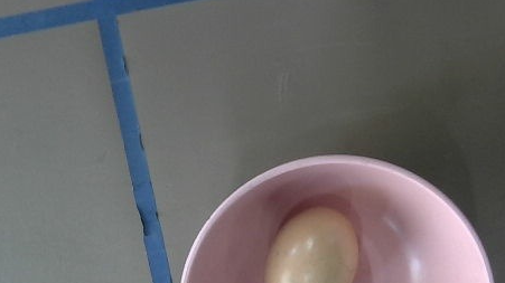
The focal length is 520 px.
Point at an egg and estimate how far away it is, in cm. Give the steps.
Location: (311, 269)
Edges: (268, 252), (352, 280)
Size in pixels = √((352 − 268)² + (280 − 252)²) = 89 px
Physical size ≈ 4.3 cm
Distance = focal length × physical size / size in pixels = 520 × 4.3 / 89 = 25.1 cm
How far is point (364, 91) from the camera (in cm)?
26.2
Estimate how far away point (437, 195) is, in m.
0.214
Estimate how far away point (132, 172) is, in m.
0.268
